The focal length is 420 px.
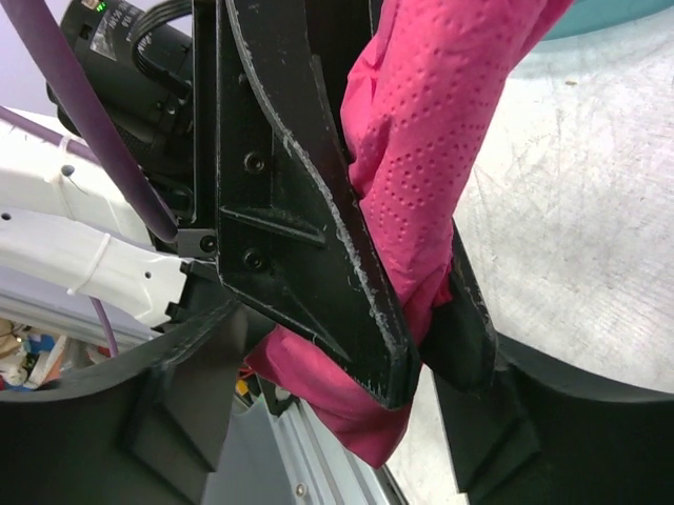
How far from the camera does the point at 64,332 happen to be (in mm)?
673

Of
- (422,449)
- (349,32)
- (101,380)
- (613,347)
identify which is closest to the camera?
(101,380)

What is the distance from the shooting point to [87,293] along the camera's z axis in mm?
387

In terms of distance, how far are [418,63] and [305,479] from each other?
409 mm

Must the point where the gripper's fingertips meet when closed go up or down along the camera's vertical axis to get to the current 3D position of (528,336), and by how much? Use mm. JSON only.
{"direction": "down", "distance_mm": 42}

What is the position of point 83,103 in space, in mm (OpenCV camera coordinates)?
(-56, -33, 92)

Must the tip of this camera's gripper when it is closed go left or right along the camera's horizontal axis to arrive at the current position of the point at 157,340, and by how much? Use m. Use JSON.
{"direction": "left", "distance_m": 0.039}

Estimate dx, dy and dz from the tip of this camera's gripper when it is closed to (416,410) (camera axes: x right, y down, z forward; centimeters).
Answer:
(6.8, 10.9, 18.0)

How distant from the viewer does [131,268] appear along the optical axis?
39.3cm

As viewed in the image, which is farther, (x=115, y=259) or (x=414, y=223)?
(x=115, y=259)

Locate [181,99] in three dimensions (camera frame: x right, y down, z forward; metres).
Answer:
(-0.069, -0.068, 0.186)

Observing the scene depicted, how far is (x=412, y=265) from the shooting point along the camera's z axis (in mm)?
73

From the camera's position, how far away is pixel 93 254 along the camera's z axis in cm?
37.4

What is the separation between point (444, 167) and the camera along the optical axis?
65 mm

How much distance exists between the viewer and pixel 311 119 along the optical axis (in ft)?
0.309

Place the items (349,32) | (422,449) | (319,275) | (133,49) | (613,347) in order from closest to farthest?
(319,275) → (349,32) → (133,49) → (613,347) → (422,449)

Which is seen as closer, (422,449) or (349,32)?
(349,32)

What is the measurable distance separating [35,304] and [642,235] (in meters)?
0.774

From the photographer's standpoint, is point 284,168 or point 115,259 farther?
point 115,259

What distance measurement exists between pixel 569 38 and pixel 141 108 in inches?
15.29

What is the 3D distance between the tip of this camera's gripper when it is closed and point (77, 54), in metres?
0.144

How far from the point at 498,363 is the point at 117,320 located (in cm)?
76.6

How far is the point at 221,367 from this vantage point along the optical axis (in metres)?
0.100

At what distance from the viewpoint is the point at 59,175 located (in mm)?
244

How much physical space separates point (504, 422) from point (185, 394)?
0.057 metres

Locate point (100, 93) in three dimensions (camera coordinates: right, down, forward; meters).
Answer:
(-0.101, -0.068, 0.176)

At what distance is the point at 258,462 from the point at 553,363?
1.427 feet
